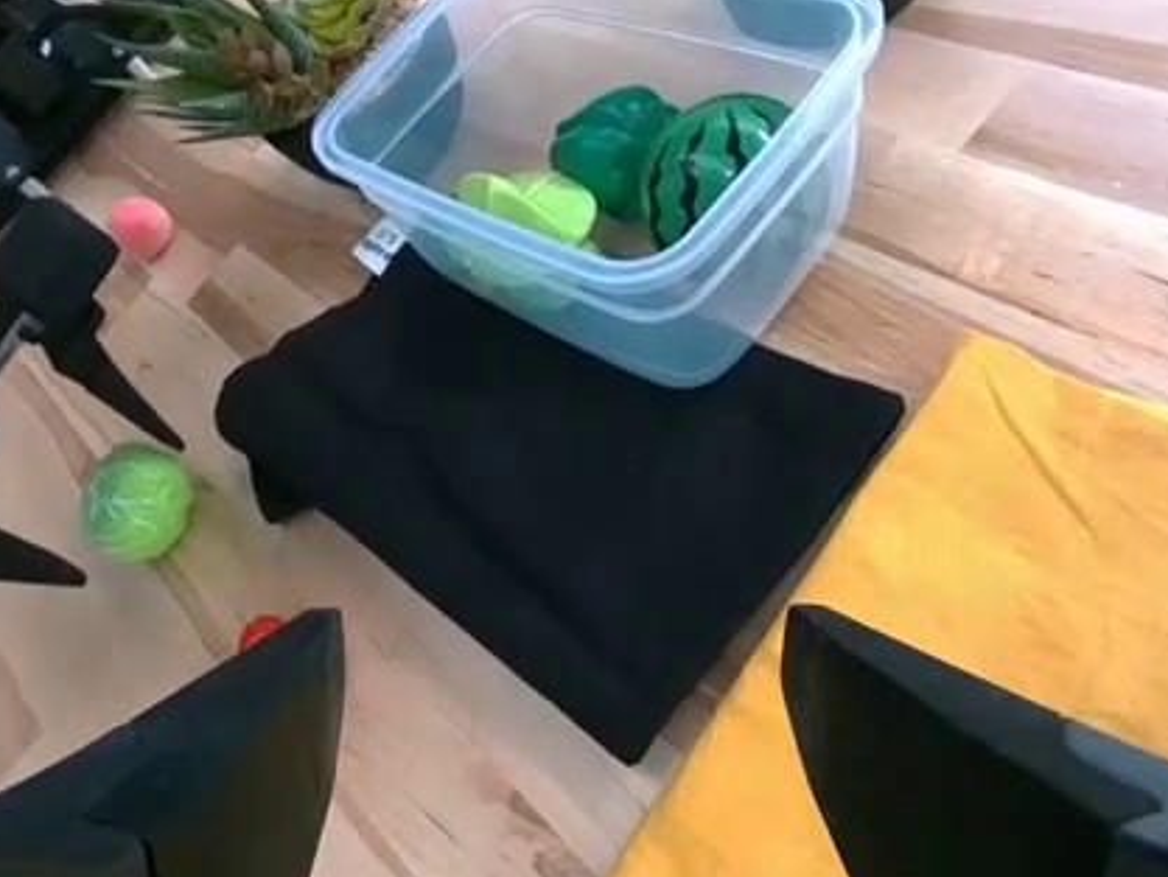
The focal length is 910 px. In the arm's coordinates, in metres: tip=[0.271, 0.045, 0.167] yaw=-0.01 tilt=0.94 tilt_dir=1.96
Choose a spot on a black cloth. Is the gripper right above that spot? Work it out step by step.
Black cloth: at (592, 505)
Spot straight below the gripper: (827, 819)
Gap right in the image: about -0.060 m
Gap up in the image: about 0.105 m
Image right, in the arm's axes = (cos(yaw), sin(yaw)) = (cos(-0.01), sin(-0.01)) = (1.000, -0.010)
Image up, in the arm's axes = (-sin(yaw), cos(yaw)) = (0.010, 1.000)
Move = gap right * image right + gap up * image up = -0.060 * (1.000, -0.010) + 0.105 * (0.010, 1.000) = (-0.059, 0.106) m
New position = tip + move = (0.271, 0.045) + (-0.059, 0.106) = (0.212, 0.151) m
Length of the move = sqrt((-0.059)^2 + 0.106^2) = 0.121 m
Lined up (within 0.02 m)? 0.121 >= 0.02, so no
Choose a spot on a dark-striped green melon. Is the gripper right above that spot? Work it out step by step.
Dark-striped green melon: at (710, 141)
Spot straight below the gripper: (827, 819)
Gap right in the image: about 0.006 m (as if seen from straight overhead; perspective puts the point's pixel left of the landing spot)
Gap up in the image: about 0.197 m
Image right, in the arm's axes = (cos(yaw), sin(yaw)) = (cos(-0.01), sin(-0.01)) = (1.000, -0.010)
Image up, in the arm's axes = (-sin(yaw), cos(yaw)) = (0.010, 1.000)
Move = gap right * image right + gap up * image up = 0.006 * (1.000, -0.010) + 0.197 * (0.010, 1.000) = (0.008, 0.197) m
New position = tip + move = (0.271, 0.045) + (0.008, 0.197) = (0.279, 0.242) m
Length of the move = sqrt(0.008^2 + 0.197^2) = 0.197 m
Lined up (within 0.02 m)? 0.197 >= 0.02, so no
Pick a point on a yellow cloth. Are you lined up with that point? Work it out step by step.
Yellow cloth: at (1102, 544)
Spot straight below the gripper: (827, 819)
Gap right in the image: about 0.081 m
Gap up in the image: about 0.065 m
Image right, in the arm's axes = (cos(yaw), sin(yaw)) = (cos(-0.01), sin(-0.01)) = (1.000, -0.010)
Image up, in the arm's axes = (-sin(yaw), cos(yaw)) = (0.010, 1.000)
Move = gap right * image right + gap up * image up = 0.081 * (1.000, -0.010) + 0.065 * (0.010, 1.000) = (0.082, 0.064) m
New position = tip + move = (0.271, 0.045) + (0.082, 0.064) = (0.353, 0.109) m
Length of the move = sqrt(0.082^2 + 0.064^2) = 0.104 m
Lined up (within 0.02 m)? 0.104 >= 0.02, so no
